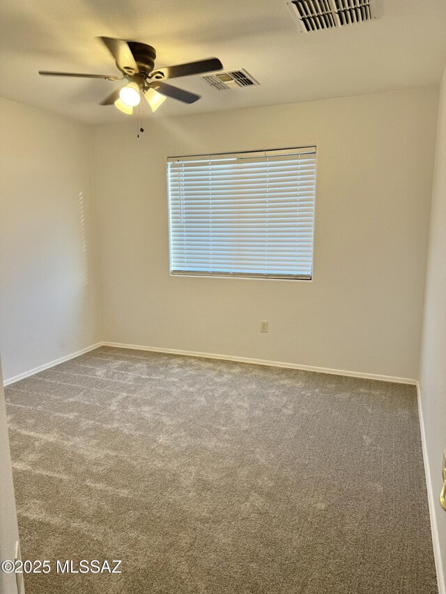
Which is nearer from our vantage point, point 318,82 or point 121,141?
point 318,82

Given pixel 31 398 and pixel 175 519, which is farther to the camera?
pixel 31 398

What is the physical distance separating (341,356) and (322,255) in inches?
39.9

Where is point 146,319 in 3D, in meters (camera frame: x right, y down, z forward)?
(-0.91, 0.27, 4.61)

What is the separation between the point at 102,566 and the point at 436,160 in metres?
3.48

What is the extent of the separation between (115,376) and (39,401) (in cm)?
74

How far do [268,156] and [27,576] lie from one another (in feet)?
11.8

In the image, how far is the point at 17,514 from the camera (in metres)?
1.96

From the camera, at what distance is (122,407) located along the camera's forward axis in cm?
317

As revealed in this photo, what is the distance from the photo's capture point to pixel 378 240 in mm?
3516

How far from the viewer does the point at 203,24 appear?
2160 millimetres

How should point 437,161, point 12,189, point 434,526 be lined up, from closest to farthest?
point 434,526 → point 437,161 → point 12,189

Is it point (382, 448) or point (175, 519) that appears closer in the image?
point (175, 519)

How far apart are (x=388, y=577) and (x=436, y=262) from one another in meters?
1.87

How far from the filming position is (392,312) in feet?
11.7

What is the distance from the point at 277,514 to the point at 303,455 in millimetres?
579

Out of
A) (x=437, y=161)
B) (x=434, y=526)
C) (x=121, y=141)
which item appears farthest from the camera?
(x=121, y=141)

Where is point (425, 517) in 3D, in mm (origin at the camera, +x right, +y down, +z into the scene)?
(1008, 1100, 1928)

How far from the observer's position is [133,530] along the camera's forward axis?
1860 millimetres

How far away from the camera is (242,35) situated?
2.29m

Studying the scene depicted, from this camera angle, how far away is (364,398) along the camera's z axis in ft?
10.8

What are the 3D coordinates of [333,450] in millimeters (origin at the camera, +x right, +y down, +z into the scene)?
(724, 1009, 2535)

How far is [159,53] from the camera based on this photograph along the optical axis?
2.54 meters
